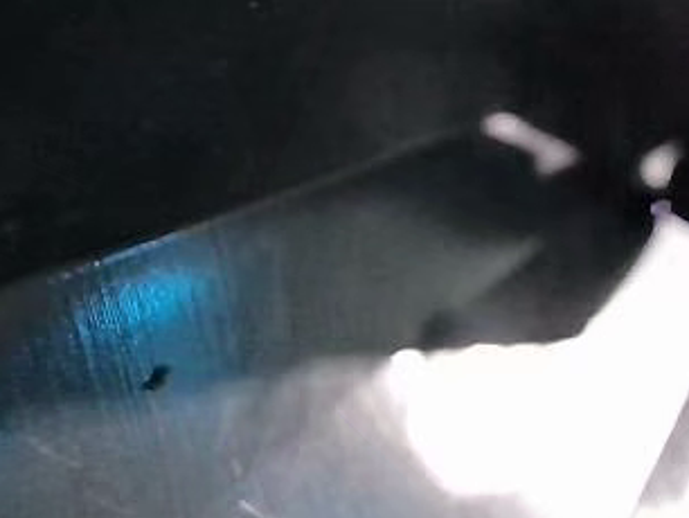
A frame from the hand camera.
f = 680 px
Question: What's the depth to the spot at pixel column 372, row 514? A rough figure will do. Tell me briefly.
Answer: Maybe 7 cm.

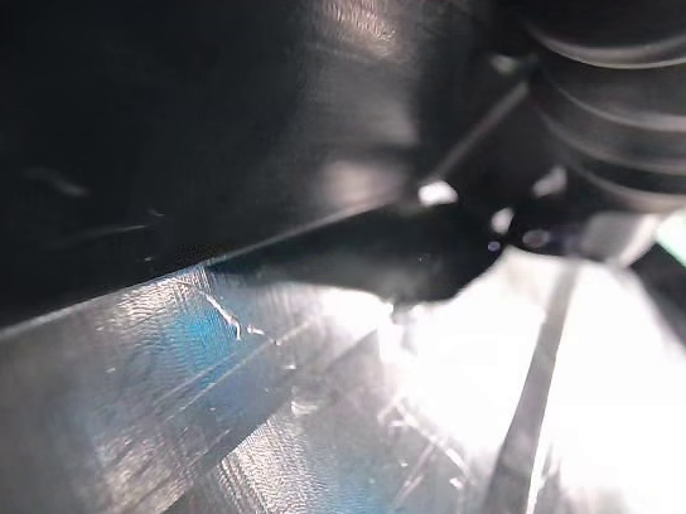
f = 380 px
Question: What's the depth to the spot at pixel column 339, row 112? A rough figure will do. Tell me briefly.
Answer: Maybe 8 cm.

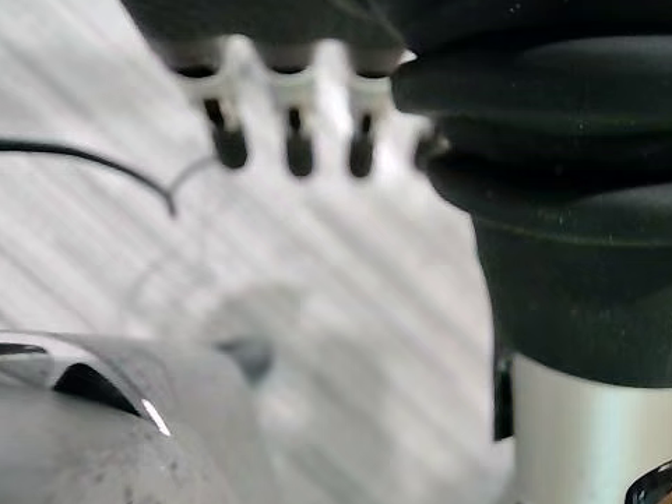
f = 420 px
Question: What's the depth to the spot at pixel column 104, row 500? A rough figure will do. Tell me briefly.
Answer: Maybe 11 cm.

